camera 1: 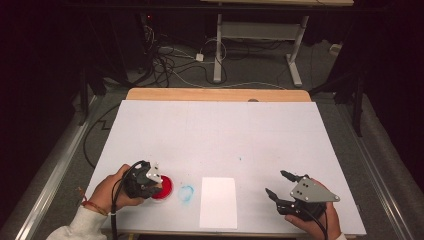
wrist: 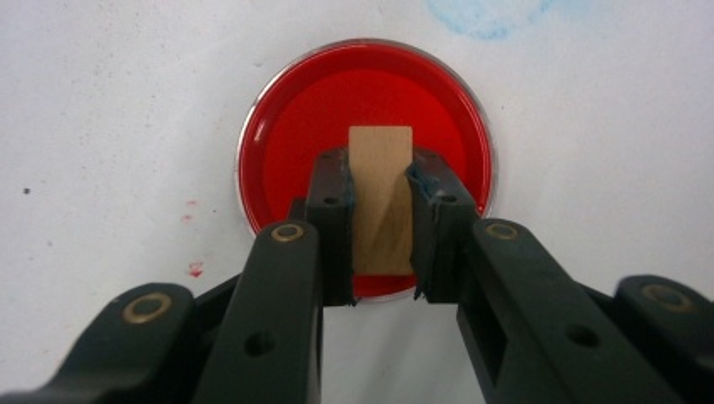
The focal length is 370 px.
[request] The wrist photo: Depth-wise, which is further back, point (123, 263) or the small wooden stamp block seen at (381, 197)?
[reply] point (123, 263)
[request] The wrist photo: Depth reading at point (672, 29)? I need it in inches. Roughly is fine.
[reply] 4 inches
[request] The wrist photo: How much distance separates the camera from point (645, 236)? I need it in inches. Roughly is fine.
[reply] 5 inches
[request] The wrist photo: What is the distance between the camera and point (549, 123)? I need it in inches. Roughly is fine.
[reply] 5 inches
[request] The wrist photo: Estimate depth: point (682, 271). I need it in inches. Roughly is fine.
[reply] 5 inches
